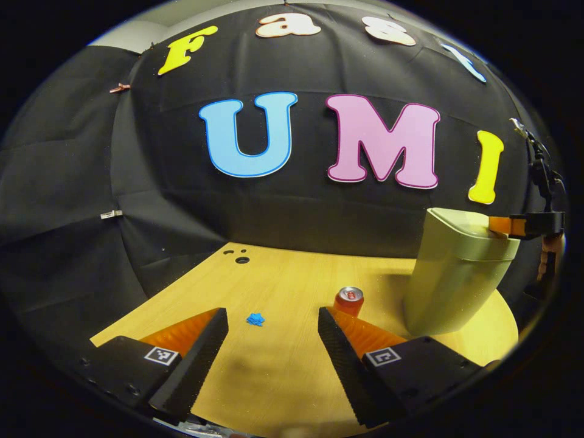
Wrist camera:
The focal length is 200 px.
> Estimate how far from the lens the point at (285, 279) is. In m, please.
Around 0.573 metres
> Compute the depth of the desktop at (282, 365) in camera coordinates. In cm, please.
Around 26.9 centimetres
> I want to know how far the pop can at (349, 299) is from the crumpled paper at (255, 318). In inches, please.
Around 8.5 inches
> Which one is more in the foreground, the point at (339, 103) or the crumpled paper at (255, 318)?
The crumpled paper at (255, 318)
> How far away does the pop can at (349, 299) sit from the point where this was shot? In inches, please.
Around 13.8 inches
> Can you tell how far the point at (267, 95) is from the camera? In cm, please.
Around 48.5 centimetres
